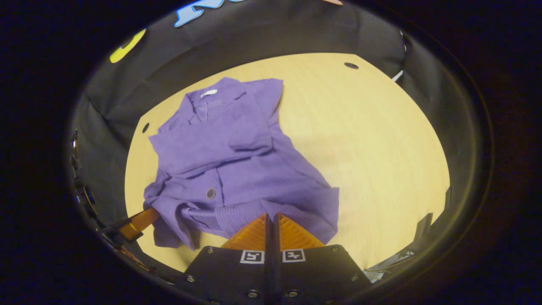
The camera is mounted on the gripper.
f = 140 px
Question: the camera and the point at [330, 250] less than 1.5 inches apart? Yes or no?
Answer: No.

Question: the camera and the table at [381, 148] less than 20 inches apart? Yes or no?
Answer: Yes.

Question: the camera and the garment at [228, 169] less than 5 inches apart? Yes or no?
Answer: No.

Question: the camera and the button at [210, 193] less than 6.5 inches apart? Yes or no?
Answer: No.

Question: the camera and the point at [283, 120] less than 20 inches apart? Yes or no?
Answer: Yes.

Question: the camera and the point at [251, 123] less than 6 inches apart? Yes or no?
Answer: No.

